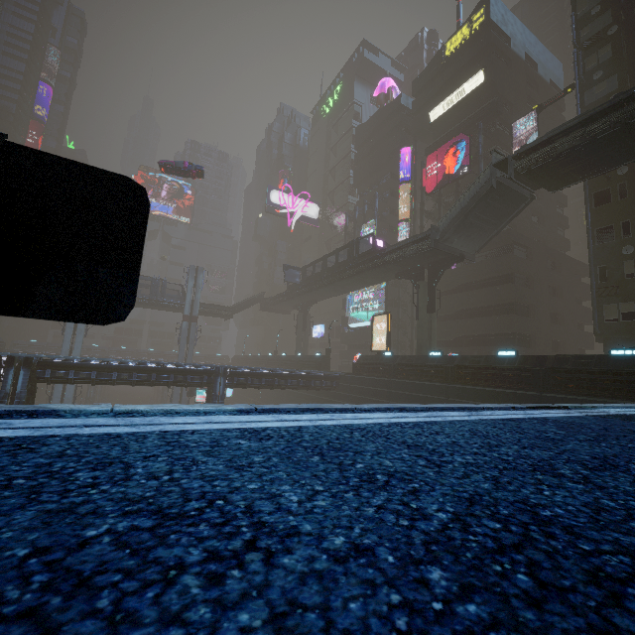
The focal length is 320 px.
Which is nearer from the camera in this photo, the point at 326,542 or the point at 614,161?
the point at 326,542

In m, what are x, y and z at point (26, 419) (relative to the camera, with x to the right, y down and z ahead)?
(-2.08, 0.73, 2.27)

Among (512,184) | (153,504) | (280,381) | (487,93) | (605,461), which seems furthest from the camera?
(487,93)

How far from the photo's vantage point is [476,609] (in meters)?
0.65

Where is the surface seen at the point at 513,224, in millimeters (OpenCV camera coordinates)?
(21312, -10090, 34531)

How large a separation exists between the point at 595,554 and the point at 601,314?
30.2m

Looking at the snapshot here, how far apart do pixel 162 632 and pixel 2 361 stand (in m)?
29.4

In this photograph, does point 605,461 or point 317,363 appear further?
point 317,363

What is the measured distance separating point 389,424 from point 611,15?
40.6 meters

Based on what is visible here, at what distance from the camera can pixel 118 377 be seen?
24.5m

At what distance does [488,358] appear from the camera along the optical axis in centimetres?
2108

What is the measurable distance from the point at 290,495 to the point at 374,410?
2942 mm

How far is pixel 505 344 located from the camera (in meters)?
31.4

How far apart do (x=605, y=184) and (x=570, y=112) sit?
6926cm

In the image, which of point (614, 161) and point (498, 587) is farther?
point (614, 161)

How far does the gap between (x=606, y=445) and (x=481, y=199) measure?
83.1 feet

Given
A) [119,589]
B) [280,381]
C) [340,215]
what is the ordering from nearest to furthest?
[119,589], [280,381], [340,215]

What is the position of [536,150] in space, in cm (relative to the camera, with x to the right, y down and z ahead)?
(1384, -1057, 2008)

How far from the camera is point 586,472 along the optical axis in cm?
172

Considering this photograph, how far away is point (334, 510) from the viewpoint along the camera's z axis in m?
1.07

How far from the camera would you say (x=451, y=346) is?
36688 millimetres

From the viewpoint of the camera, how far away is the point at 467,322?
1331 inches

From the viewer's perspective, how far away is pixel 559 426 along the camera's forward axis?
3.48 meters
